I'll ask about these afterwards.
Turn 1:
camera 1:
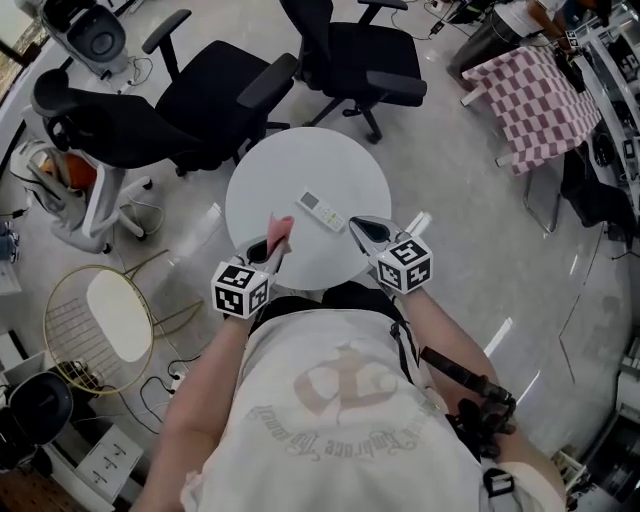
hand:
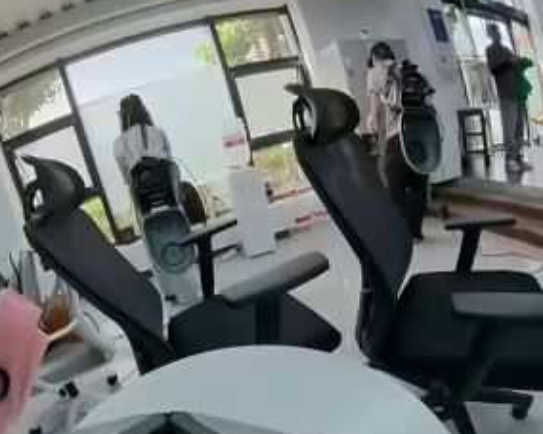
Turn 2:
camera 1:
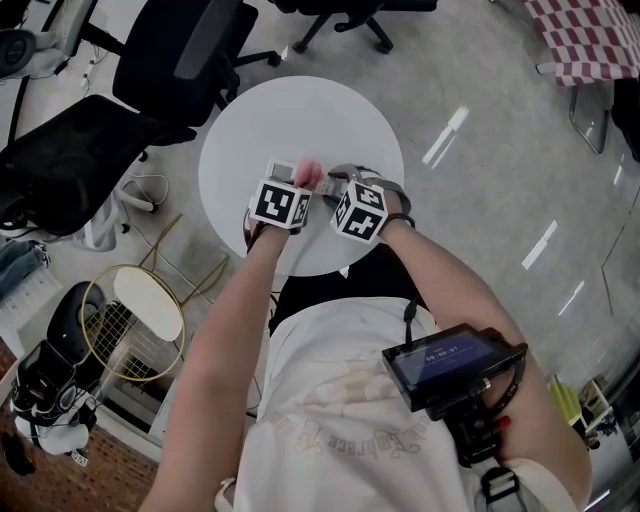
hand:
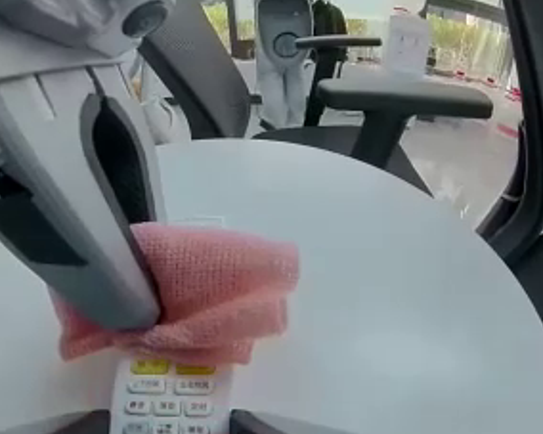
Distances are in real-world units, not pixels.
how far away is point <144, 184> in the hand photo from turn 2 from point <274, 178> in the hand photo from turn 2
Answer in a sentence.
The segment joining point <274, 178> in the hand photo from turn 2 and point <144, 184> in the hand photo from turn 2 has a length of 16.8 centimetres.
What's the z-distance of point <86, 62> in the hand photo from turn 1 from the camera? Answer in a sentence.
Point <86, 62> in the hand photo from turn 1 is at a depth of 270.5 centimetres.
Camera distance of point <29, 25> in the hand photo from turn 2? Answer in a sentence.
The camera's distance to point <29, 25> in the hand photo from turn 2 comes out to 6.5 centimetres.
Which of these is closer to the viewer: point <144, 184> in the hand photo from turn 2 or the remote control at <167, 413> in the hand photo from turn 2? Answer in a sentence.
Point <144, 184> in the hand photo from turn 2 and the remote control at <167, 413> in the hand photo from turn 2 differ in depth, and the closer of them is the remote control at <167, 413> in the hand photo from turn 2.
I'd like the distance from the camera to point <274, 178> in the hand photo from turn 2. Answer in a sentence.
The camera sees point <274, 178> in the hand photo from turn 2 at a depth of 28.2 centimetres.
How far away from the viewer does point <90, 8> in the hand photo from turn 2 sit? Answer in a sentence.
From the lens, point <90, 8> in the hand photo from turn 2 is about 8.2 centimetres away.
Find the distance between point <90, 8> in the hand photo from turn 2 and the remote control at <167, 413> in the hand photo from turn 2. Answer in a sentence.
Measured point to point, point <90, 8> in the hand photo from turn 2 and the remote control at <167, 413> in the hand photo from turn 2 are 14.9 centimetres apart.
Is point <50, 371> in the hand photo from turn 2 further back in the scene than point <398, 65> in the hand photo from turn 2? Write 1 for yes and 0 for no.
0
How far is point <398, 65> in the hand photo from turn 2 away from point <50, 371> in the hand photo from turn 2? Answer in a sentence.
distance from point <398, 65> in the hand photo from turn 2 to point <50, 371> in the hand photo from turn 2 is roughly 267.5 centimetres
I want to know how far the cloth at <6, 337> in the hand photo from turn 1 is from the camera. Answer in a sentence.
The cloth at <6, 337> in the hand photo from turn 1 has a depth from the camera of 12.0 centimetres.
